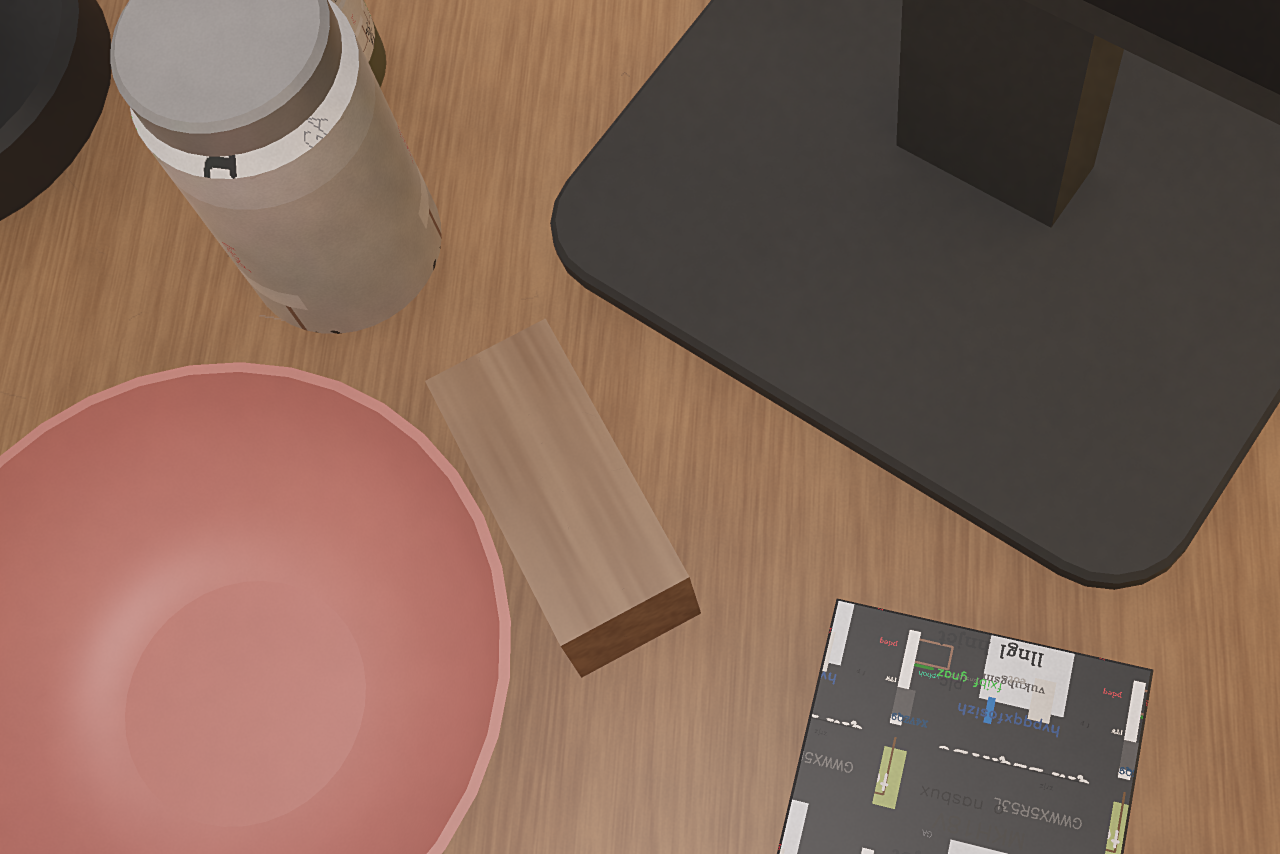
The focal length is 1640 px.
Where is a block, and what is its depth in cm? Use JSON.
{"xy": [564, 498], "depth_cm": 45.5}
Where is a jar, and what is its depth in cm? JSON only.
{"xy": [283, 152], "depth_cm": 42.9}
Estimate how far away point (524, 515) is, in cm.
45.5
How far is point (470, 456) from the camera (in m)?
0.463
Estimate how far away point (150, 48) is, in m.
0.424
